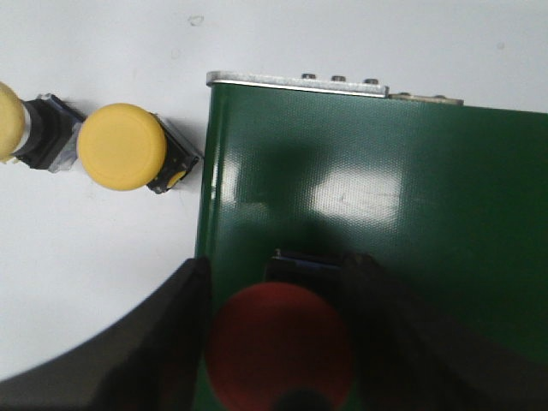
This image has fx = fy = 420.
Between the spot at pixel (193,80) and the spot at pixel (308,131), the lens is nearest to the spot at pixel (308,131).
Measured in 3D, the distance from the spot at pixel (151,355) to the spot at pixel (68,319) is 8.7 inches.
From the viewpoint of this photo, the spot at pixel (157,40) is 10.1 inches away.
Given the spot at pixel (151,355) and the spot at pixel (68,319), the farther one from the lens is the spot at pixel (68,319).
